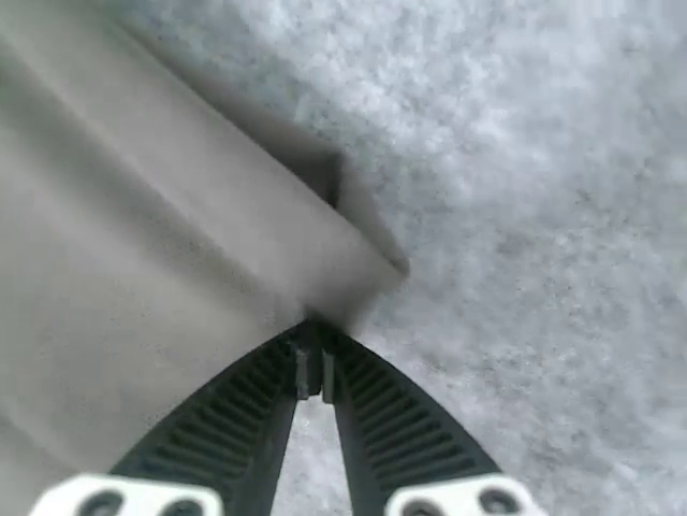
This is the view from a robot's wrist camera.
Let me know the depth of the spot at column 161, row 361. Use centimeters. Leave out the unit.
13.1
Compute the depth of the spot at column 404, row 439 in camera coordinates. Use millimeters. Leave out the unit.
91
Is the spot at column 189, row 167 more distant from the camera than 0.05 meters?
yes
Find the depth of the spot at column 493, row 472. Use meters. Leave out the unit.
0.083
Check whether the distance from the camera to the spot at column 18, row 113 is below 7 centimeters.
no
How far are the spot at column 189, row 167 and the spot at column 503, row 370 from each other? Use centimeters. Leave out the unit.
9.9
